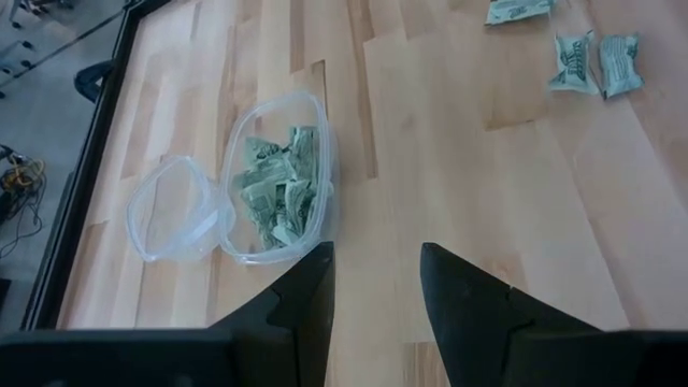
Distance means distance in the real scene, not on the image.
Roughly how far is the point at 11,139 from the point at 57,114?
0.543 m

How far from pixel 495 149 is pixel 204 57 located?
0.402 meters

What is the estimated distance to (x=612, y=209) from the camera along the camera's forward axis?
209 mm

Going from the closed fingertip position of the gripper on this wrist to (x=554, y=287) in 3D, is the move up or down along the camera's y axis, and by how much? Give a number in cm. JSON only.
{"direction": "down", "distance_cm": 3.5}

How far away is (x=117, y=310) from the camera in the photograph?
1.185 feet

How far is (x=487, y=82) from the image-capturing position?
277 mm

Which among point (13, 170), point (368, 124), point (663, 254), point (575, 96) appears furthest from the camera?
point (13, 170)

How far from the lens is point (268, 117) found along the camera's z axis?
371 mm

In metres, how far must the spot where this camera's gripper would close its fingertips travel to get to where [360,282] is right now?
0.157

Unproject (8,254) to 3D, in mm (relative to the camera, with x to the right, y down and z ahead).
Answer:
(-2175, 368, 2213)

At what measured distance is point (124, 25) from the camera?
584 millimetres

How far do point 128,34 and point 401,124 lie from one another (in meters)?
0.545

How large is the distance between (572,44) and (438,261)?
0.246 m

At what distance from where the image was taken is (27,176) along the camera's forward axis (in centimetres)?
247.9

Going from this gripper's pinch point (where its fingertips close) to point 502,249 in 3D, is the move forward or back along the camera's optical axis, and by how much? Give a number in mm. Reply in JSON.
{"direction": "forward", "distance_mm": 118}

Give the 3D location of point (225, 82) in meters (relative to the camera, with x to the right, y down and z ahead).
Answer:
(-0.151, -0.142, 0.428)

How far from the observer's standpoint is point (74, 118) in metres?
2.575

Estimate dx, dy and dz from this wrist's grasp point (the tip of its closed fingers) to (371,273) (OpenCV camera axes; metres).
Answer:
(0.008, 0.038, 0.150)

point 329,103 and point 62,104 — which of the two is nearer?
point 329,103

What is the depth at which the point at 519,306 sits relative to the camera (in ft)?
0.215

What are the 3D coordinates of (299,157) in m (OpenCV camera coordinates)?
(-0.040, -0.033, 0.296)

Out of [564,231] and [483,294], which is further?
[564,231]

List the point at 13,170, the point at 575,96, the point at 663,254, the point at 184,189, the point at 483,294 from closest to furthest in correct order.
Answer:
1. the point at 483,294
2. the point at 663,254
3. the point at 575,96
4. the point at 184,189
5. the point at 13,170

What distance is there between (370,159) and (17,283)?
2.707m

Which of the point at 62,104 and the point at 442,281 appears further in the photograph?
the point at 62,104

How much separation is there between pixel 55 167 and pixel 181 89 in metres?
2.668

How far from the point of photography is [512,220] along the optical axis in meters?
0.231
